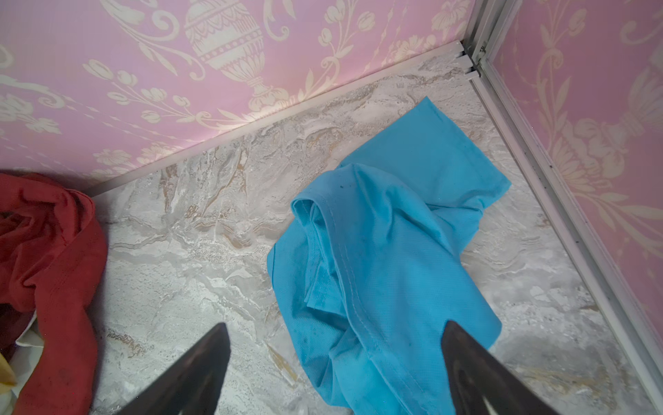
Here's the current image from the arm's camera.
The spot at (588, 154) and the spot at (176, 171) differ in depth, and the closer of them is the spot at (588, 154).
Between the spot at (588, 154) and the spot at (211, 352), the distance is 0.377 m.
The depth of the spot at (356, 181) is 0.222 m.
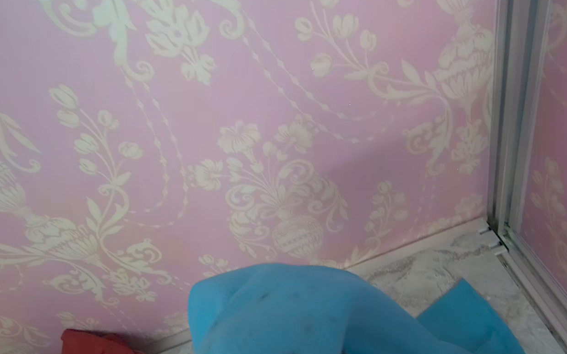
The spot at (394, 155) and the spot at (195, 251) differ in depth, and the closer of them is the spot at (394, 155).
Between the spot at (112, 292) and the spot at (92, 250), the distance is 0.101 m.
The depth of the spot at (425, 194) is 0.460 m.
